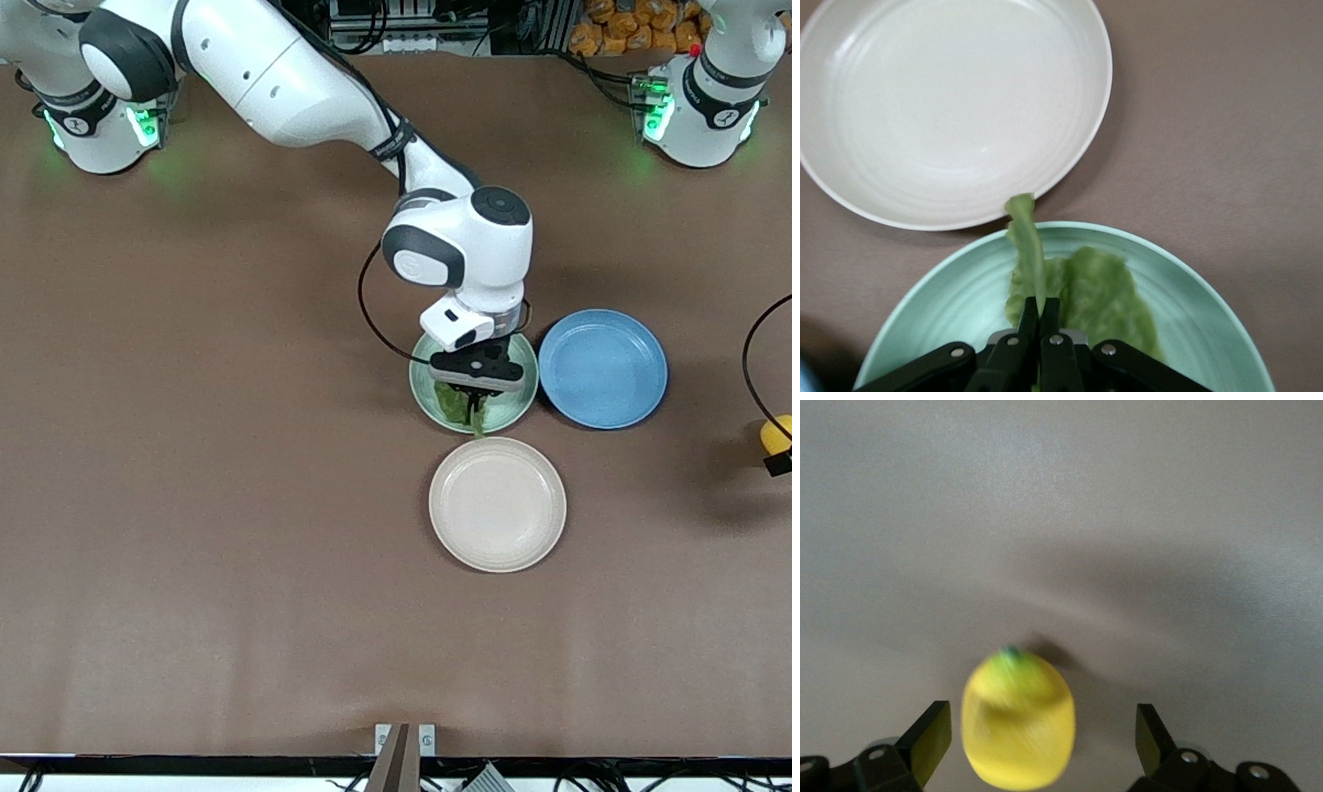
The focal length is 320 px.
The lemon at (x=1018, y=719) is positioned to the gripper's left.
